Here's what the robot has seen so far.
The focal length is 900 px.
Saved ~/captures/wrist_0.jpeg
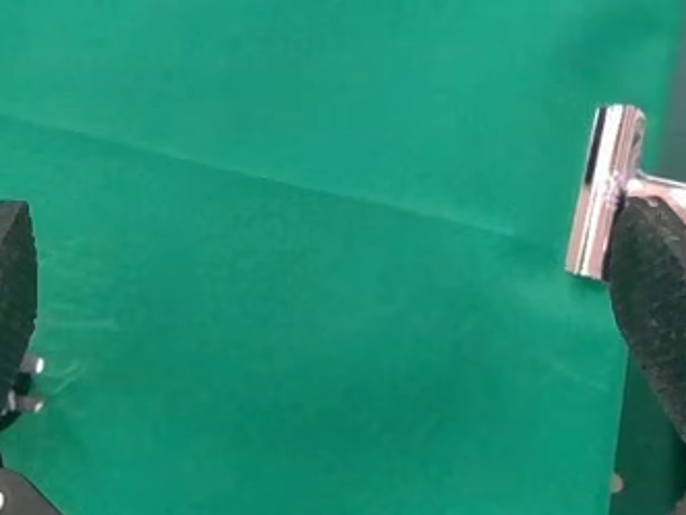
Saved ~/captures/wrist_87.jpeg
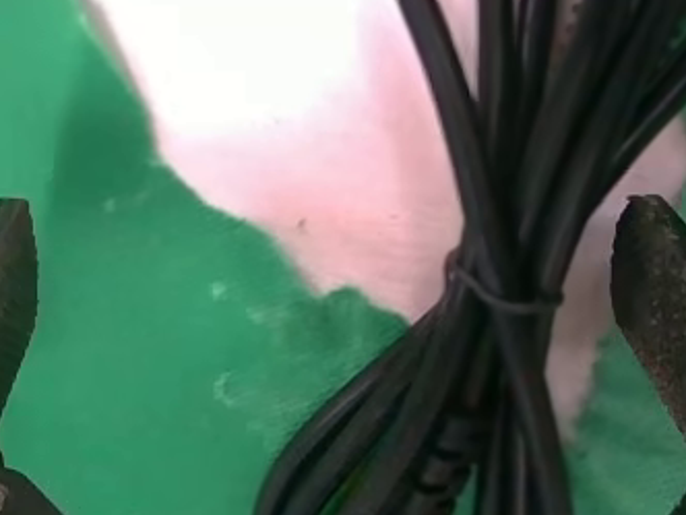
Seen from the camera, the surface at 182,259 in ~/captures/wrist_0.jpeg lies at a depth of 36.3cm.
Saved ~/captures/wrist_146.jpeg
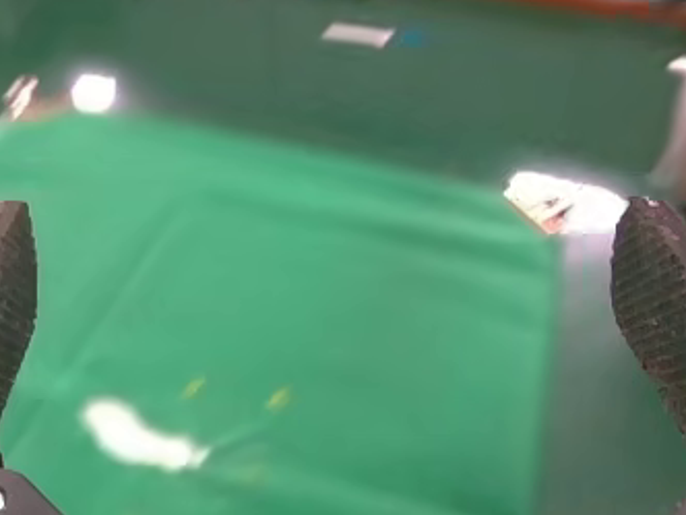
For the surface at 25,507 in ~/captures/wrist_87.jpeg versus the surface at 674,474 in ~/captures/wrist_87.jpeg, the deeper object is the surface at 674,474 in ~/captures/wrist_87.jpeg.
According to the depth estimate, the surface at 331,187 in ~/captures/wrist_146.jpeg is 88.6cm from the camera.
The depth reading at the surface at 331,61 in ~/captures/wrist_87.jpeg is 17.4cm.
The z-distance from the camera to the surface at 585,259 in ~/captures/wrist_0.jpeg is 36.7cm.
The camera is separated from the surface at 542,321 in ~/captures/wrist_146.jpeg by 76.4cm.
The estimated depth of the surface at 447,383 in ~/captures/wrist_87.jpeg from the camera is 16.7cm.
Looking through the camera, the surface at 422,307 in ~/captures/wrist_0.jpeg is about 36.4cm away.
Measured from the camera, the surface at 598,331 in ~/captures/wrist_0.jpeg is 36.6cm away.
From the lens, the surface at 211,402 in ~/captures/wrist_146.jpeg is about 65.9cm away.
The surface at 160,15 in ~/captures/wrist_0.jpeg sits 38.9cm from the camera.
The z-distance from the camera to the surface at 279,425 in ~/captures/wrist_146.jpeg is 65.0cm.
